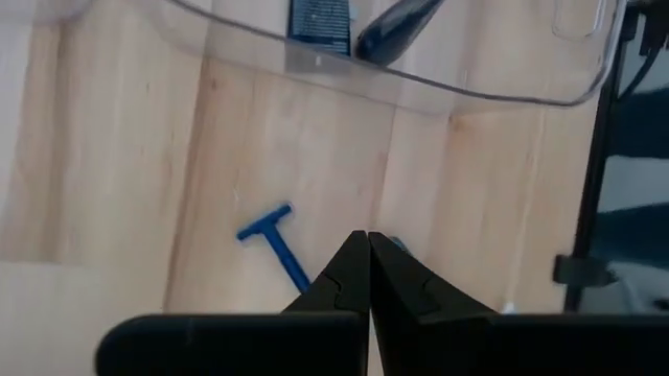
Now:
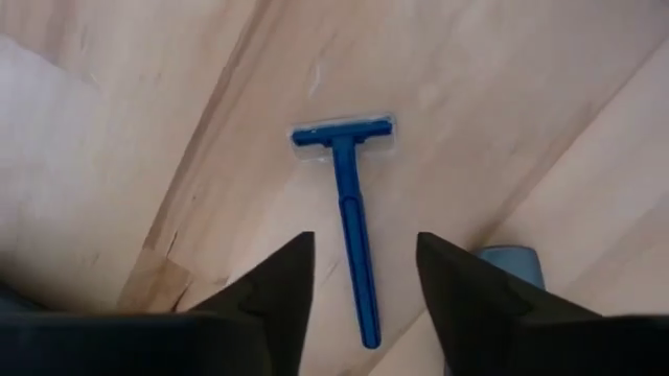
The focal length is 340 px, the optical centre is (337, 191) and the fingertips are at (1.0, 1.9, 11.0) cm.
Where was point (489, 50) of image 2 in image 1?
[322, 148]
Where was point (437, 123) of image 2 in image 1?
[313, 194]
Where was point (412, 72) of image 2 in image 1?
[288, 174]
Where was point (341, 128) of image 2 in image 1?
[264, 219]
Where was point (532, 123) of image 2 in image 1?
[360, 173]
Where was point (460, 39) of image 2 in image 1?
[304, 148]
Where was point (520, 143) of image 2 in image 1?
[360, 185]
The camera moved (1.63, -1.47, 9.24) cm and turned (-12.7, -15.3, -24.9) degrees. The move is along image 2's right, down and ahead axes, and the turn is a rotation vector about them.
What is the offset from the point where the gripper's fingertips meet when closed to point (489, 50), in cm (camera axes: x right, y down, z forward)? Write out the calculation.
Match in image 1: (322, 148)
Lens distortion: small
Without the rotation = (322, 148) rotated by (12.7, 15.3, 24.9) degrees = (452, 85)
Parallax in x = 452 − 489 = -37 px
Pixels from centre = 452 − 337 = 115 px
Depth = (focal length × move right − pixels from centre × move ahead) / parallax = (340 × 1.63 − 115 × 9.24) / (-37) = (554.2 − 1062.6) / (-37) = -508.4 / (-37) = 13.7 cm
Right of the camera = (x − centre x) × depth / focal length = (489 − 337) × 13.7 / 340 = 6.1 cm
Down from the camera = (y − centre y) × depth / focal length = (50 − 191) × 13.7 / 340 = -5.7 cm
From the fingertips = (right, down, depth) − fingertips = (6.1, -5.7, 13.7) − (1.0, 1.9, 11.0) = (5.1, -7.6, 2.7) cm
Between the fingers? no
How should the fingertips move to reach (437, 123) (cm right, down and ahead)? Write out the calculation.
Match in image 1: (313, 194)
Lens distortion: small
Without the rotation = (313, 194) rotated by (12.7, 15.3, 24.9) degrees = (421, 128)
Parallax in x = 421 − 437 = -16 px
Pixels from centre = 421 − 337 = 84 px
Depth = (focal length × move right − pixels from centre × move ahead) / parallax = (340 × 1.63 − 84 × 9.24) / (-16) = (554.2 − 776.16) / (-16) = -221.96 / (-16) = 13.9 cm
Right of the camera = (x − centre x) × depth / focal length = (437 − 337) × 13.9 / 340 = 4.1 cm
Down from the camera = (y − centre y) × depth / focal length = (123 − 191) × 13.9 / 340 = -2.8 cm
From the fingertips = (right, down, depth) − fingertips = (4.1, -2.8, 13.9) − (1.0, 1.9, 11.0) = (3.1, -4.7, 2.9) cm
Between the fingers? no
